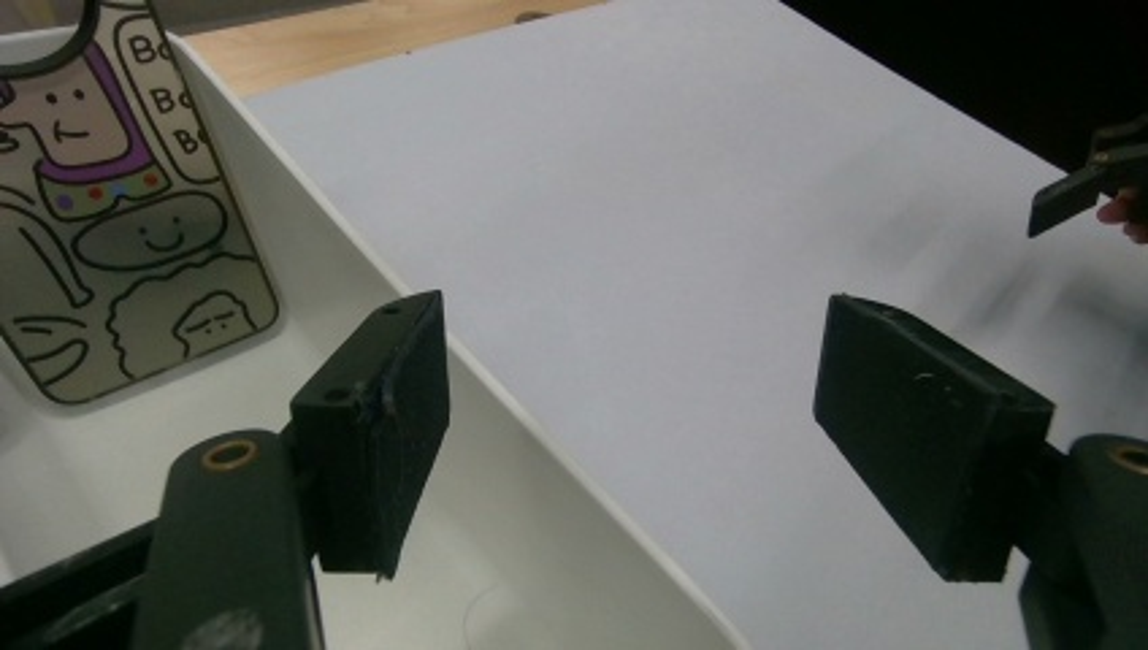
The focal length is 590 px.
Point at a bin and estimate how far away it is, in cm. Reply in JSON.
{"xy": [515, 407], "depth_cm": 14.3}
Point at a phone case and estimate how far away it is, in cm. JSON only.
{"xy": [123, 231], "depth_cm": 19.7}
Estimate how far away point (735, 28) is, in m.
0.529
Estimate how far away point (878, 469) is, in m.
0.087
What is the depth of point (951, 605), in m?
0.244
